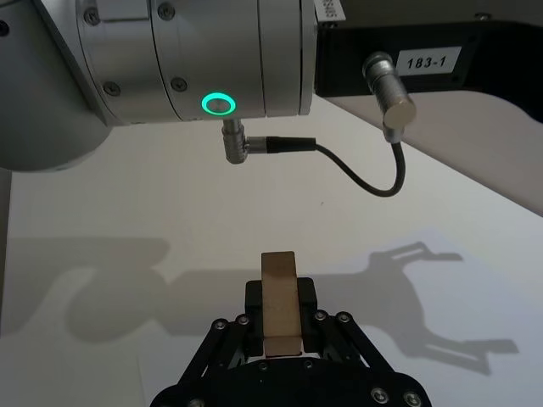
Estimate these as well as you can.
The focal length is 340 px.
So how far away from us is the spot at (501, 381) in this picture, in m? Digits only. Answer: 0.226
In terms of distance to the camera, which is greater: the spot at (209, 168) or the spot at (405, 56)? Answer: spot at (209, 168)
How far into the scene is the spot at (337, 356), counting from the camera, in m? Digits only. Answer: 0.125
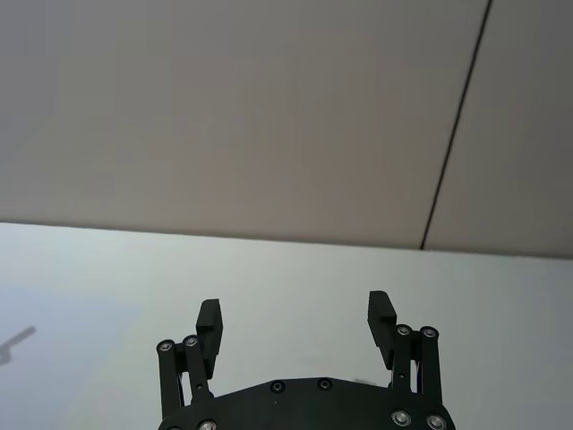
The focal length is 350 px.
So how far away from us is the spot at (302, 42) in this picture, in m? Digits only. Answer: 0.351
In terms of distance to the camera, which is greater: the spot at (408, 193) or the spot at (38, 382)? Answer: spot at (408, 193)
How far into the scene is the spot at (301, 243), counting from the camera, in m? Digits only. Answer: 0.495
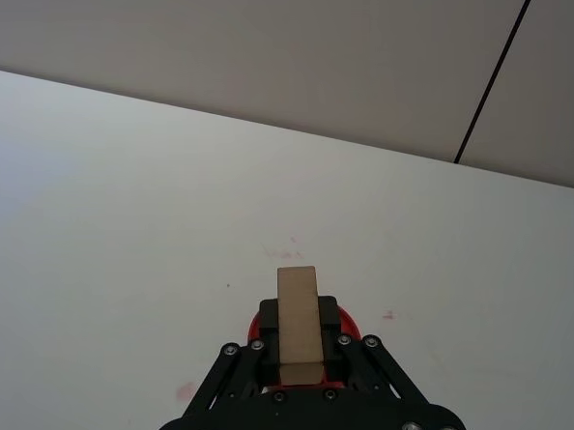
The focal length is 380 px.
So how far away from us is the spot at (358, 26) in this picture, in m? Digits only. Answer: 0.343
In terms of distance to the camera, which is greater: the spot at (29, 324) or the spot at (442, 217)? Answer: spot at (442, 217)
How far into the scene is the spot at (420, 62), counting from the camera, in m? Digits only. Answer: 0.351
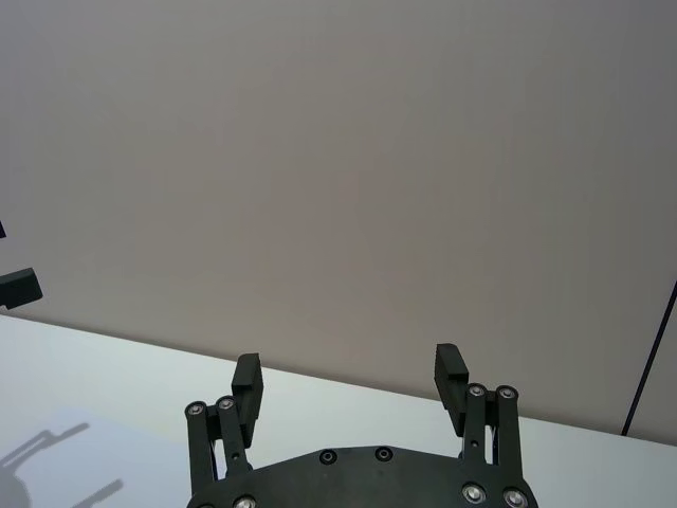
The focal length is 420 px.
So how far away from us is the spot at (110, 233) in this picture, in m? Digits only. Answer: 0.479
In terms of distance to the camera, which is greater: the spot at (139, 196) or the spot at (413, 186)? Answer: spot at (139, 196)
How far into the scene is the spot at (79, 391), counting from the camera, in m? Digits only. Answer: 0.448
